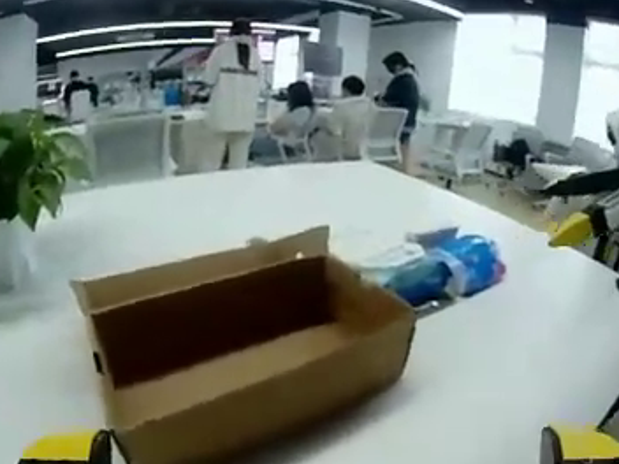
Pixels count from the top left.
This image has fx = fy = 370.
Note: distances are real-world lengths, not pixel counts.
Compute the norm of the vector from the spot at pixel (x=394, y=266) to the spot at pixel (x=27, y=264). Reply in plain English.
=> The estimated distance from the spot at pixel (x=27, y=264) to the spot at pixel (x=394, y=266) is 0.60 m.
Is the spot at pixel (x=27, y=264) nearer the camera than the spot at pixel (x=502, y=192) is? (Y/N)
=> Y
depth from camera for the spot at pixel (x=363, y=6)
Reply in plain English.
=> The camera sees the spot at pixel (x=363, y=6) at a depth of 5.81 m.
